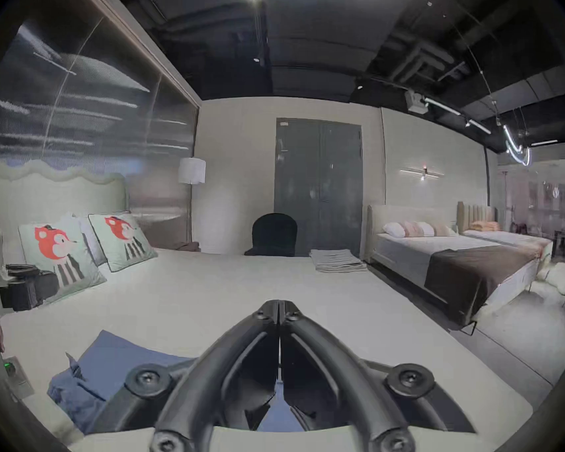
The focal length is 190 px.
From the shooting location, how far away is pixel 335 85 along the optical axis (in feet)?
7.417

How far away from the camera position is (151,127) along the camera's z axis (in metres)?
1.599

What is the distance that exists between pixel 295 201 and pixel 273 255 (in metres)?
1.312

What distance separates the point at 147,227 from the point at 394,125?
13.479 ft

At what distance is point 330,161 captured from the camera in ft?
9.201

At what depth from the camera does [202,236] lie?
9.209 ft

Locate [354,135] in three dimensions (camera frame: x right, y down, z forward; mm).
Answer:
(1208, -1501, 2761)

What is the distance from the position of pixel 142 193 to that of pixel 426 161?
14.740 ft

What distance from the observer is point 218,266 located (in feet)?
3.493

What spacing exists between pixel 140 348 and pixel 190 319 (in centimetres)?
20.0

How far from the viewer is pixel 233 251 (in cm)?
286.2

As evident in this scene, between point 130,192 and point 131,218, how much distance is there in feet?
2.023

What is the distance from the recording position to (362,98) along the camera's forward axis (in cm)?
267.7

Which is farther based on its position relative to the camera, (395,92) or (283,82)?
(395,92)

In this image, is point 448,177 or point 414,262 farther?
point 448,177

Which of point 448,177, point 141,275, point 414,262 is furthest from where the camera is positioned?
point 448,177

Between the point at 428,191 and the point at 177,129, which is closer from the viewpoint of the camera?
the point at 177,129

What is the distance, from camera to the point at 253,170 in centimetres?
278.4

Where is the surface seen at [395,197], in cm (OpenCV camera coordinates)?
(193.9, -48.1, 283.2)

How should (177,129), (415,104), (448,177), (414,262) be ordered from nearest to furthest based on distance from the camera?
(414,262) → (177,129) → (415,104) → (448,177)

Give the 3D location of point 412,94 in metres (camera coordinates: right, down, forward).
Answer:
(2.537, -2.542, 2.456)

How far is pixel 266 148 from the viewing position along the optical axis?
2759 mm

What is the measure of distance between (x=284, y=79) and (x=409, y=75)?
7.600ft
